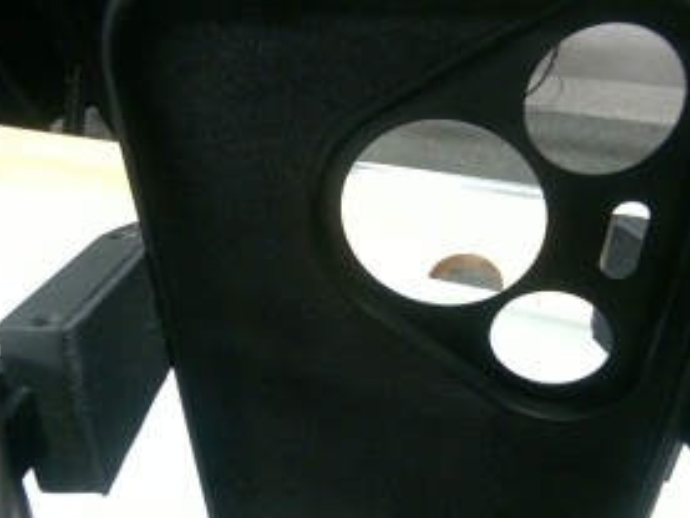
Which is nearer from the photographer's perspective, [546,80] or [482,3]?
[482,3]

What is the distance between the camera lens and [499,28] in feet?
0.198

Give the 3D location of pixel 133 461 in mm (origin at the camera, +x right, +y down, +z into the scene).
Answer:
(-116, 112, 297)

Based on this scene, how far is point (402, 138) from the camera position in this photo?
1.469 meters

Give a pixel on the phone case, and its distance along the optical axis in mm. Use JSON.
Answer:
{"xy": [384, 334], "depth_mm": 79}

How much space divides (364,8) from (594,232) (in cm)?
4.0

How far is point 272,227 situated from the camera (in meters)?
0.076

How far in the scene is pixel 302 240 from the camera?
7.6 cm

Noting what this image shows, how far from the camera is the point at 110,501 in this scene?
28.5 centimetres

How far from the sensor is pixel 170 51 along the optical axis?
6.7cm

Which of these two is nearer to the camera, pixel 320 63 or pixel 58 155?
pixel 320 63

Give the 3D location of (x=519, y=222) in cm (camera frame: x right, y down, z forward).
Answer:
(12.4, -2.6, 38.3)

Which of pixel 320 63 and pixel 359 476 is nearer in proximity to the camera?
pixel 320 63

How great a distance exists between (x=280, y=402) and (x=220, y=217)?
32 mm

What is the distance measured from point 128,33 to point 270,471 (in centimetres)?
7.1

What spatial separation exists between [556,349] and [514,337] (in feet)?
0.079

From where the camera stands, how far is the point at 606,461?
83mm

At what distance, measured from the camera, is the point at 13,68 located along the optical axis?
1.339 meters
